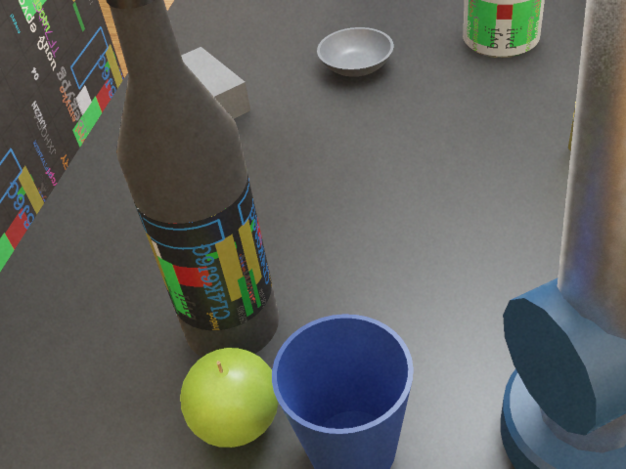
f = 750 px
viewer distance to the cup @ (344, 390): 0.518 meters
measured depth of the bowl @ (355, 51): 0.856 meters
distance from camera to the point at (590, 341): 0.378 meters
